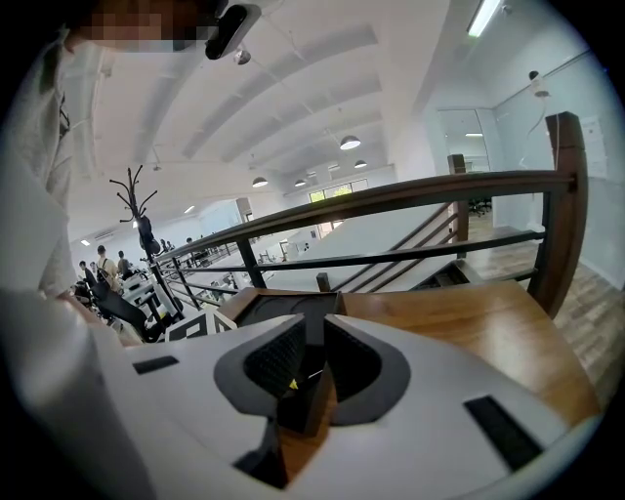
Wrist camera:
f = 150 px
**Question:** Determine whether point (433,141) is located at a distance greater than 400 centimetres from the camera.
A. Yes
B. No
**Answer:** B.

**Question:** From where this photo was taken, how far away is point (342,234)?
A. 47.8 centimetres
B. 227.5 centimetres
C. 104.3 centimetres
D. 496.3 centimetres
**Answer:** B.

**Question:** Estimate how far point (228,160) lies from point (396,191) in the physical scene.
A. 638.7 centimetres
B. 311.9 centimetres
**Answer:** A.

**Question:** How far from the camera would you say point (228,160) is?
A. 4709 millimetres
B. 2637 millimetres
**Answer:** A.

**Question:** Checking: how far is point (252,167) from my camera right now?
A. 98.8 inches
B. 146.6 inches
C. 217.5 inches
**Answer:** C.

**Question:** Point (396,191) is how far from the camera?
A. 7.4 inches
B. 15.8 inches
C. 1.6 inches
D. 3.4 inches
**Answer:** B.

